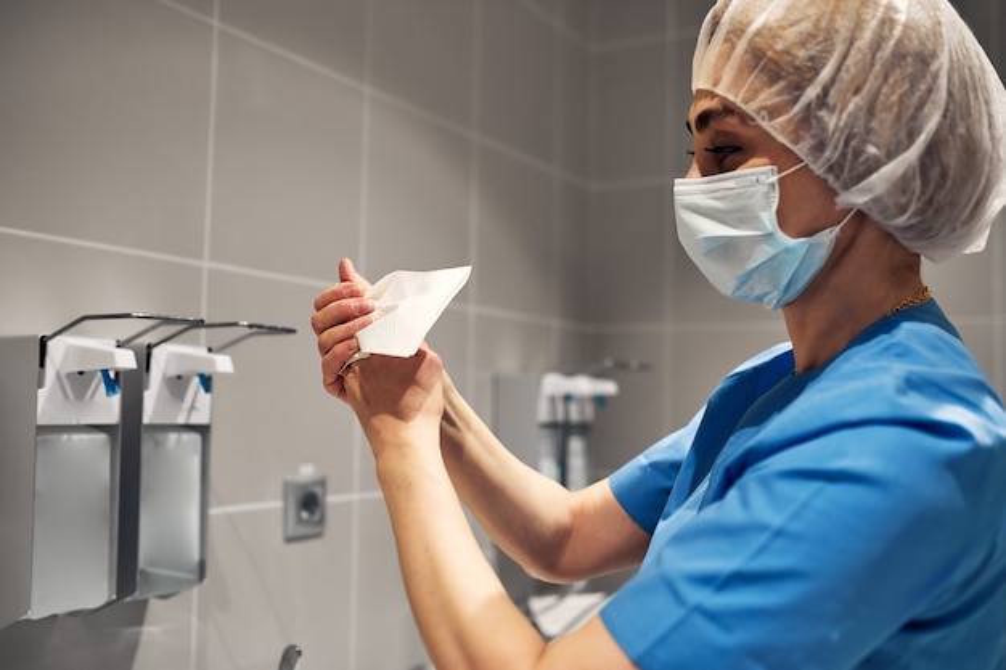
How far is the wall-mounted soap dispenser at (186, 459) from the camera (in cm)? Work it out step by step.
Edge pixels: (228, 321), (127, 598)
Actual span ≈ 40.2 cm
Span in pixels = sqrt((228 - 127)^2 + (598 - 321)^2) = 295 px
Focal length ≈ 1000 px
Distance from the camera = focal length * actual span / span in pixels = 1000 * 40.2 / 295 = 136.3 cm
